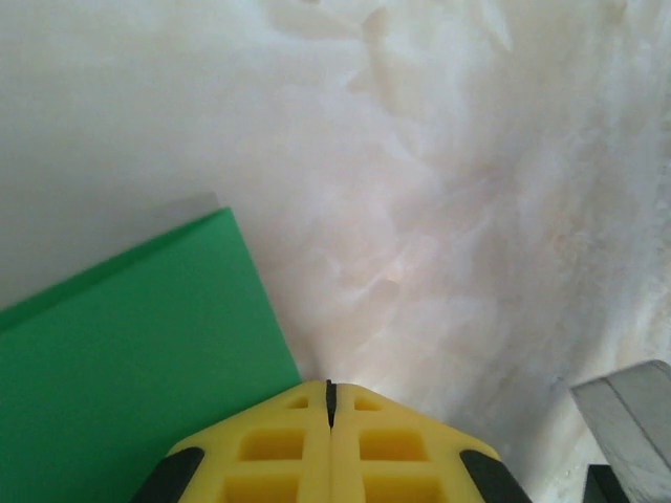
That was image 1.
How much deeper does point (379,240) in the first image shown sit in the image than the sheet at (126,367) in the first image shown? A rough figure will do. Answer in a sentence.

Along the optical axis, point (379,240) in the first image shown is offset behind the sheet at (126,367) in the first image shown by 4 cm.

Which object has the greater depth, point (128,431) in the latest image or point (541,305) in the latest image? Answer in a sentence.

Depth comparison of point (128,431) in the latest image and point (541,305) in the latest image: the farther is point (541,305) in the latest image.

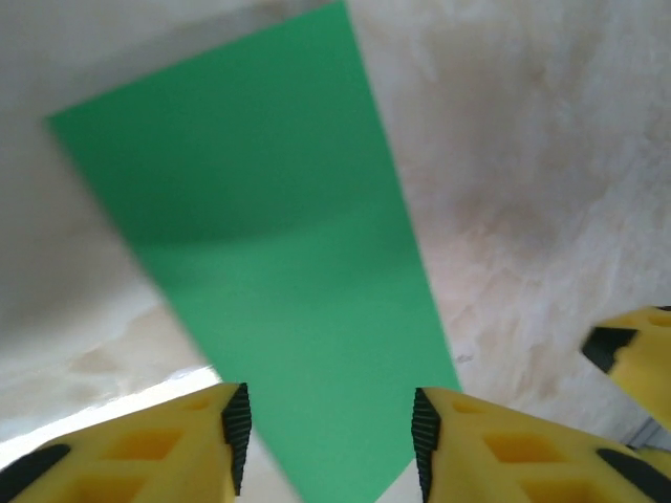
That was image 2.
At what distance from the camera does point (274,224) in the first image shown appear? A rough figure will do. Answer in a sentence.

Along the camera's viewing axis, point (274,224) in the first image shown is 8 cm out.

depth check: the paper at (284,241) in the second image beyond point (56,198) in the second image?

Yes.

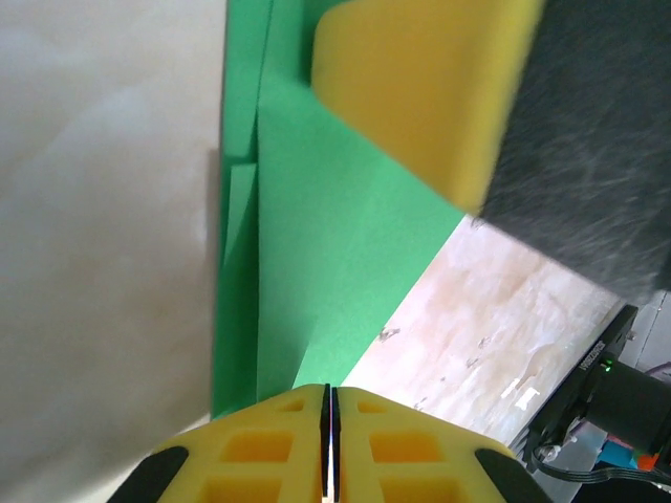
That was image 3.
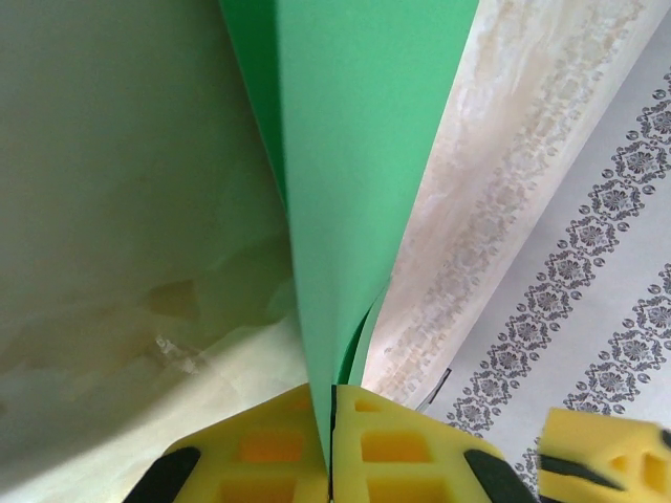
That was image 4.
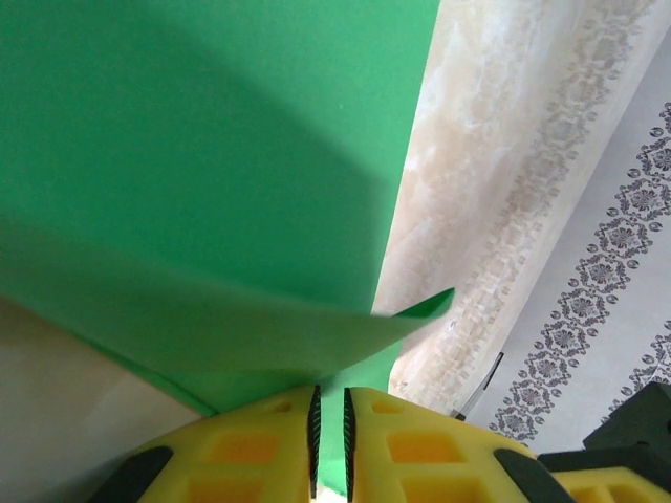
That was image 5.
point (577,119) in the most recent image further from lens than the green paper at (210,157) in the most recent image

Yes.

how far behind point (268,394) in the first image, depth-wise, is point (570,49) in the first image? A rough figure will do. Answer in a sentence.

The offset in depth of point (570,49) in the first image relative to point (268,394) in the first image is 6 cm.

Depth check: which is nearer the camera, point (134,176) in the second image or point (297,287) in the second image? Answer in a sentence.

Between point (134,176) in the second image and point (297,287) in the second image, the one more in the foreground is point (134,176) in the second image.

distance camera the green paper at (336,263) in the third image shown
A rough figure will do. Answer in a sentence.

The distance between the lens and the green paper at (336,263) in the third image shown is 9 cm.

